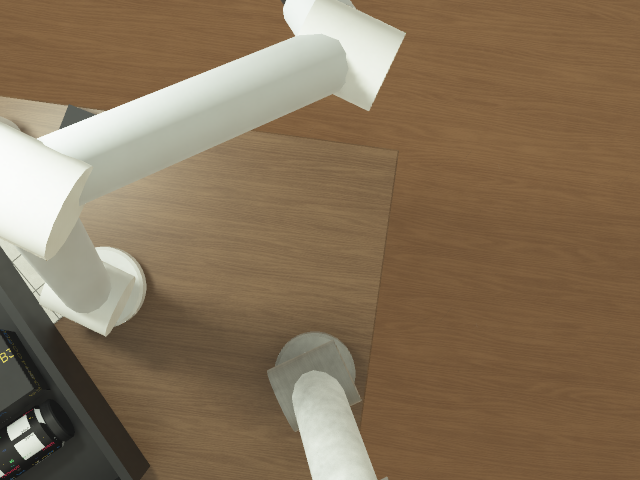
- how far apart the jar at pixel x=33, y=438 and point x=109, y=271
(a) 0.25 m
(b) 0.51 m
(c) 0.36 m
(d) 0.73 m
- a
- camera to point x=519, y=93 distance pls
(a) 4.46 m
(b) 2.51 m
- b
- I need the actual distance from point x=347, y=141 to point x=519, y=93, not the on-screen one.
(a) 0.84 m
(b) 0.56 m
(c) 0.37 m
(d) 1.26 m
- c
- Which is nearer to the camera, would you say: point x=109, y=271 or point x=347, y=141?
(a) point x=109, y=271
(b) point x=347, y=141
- a
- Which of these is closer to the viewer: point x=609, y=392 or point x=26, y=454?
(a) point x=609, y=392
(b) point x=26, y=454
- b
